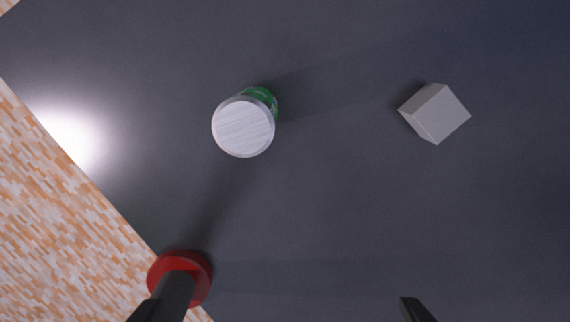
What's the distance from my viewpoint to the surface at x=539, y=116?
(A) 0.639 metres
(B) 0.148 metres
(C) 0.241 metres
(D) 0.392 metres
D
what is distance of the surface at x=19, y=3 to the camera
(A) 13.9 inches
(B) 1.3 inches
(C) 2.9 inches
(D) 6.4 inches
A
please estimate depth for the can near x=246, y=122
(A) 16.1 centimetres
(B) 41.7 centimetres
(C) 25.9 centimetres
C
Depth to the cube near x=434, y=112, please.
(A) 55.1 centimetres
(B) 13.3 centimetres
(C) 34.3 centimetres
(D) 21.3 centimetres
C
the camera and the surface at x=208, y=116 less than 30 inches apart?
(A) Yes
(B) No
A
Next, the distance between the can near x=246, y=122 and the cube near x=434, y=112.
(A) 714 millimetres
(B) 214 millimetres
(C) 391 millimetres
B
